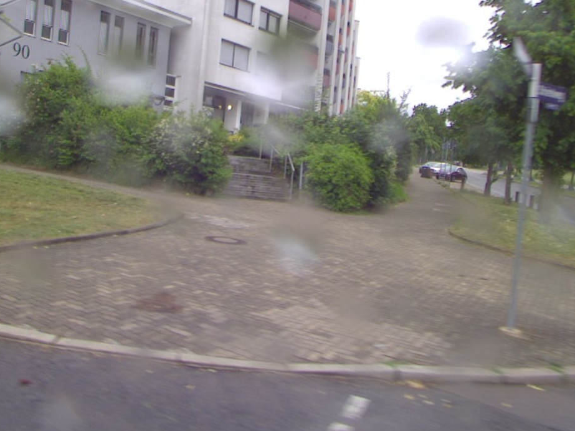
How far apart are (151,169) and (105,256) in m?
11.1

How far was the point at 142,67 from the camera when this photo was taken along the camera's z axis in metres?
31.7

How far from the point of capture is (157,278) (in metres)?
7.78

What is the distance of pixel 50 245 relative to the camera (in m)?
8.70

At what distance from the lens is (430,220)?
2017 centimetres

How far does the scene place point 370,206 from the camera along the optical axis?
70.3ft

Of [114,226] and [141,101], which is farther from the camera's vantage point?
[141,101]

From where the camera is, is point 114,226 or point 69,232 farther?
point 114,226

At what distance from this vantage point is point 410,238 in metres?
15.0

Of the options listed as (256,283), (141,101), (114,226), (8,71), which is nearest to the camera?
(256,283)

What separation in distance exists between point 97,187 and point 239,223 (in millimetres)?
5660

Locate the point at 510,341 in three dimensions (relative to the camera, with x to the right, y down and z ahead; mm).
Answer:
(2418, 1317, 6992)

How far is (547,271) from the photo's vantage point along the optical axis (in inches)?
501

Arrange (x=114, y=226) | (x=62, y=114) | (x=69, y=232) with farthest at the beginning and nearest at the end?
(x=62, y=114) > (x=114, y=226) > (x=69, y=232)

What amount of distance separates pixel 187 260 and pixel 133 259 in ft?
2.78

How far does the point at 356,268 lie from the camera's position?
399 inches

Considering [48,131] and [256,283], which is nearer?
[256,283]

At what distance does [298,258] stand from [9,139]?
17.0 metres

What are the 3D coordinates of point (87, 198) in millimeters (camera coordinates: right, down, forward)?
(-4484, -371, 13457)

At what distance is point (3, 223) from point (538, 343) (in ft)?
25.5

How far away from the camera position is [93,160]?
20.5 meters

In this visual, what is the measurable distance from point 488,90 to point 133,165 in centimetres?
1191

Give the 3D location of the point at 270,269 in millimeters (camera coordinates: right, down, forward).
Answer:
(-275, 769, 9155)
